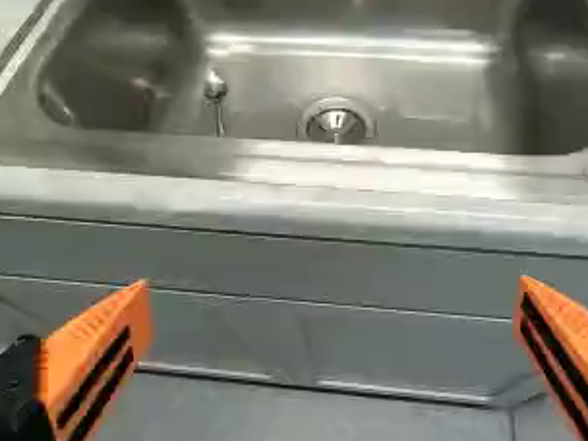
Seen from the camera, of the point at (138, 432) and the sink at (467, 74) the further one is the point at (138, 432).
The point at (314, 391) lies at roughly 110.5 cm from the camera.
The point at (173, 157) sits 38.6 cm from the camera.
The photo places the point at (432, 16) at a depth of 67.4 cm.
The distance between the lens and the point at (244, 180) is 36.6 cm.
The Euclidean distance from the point at (432, 16) to the sink at (467, 74) measures 10.5 cm.
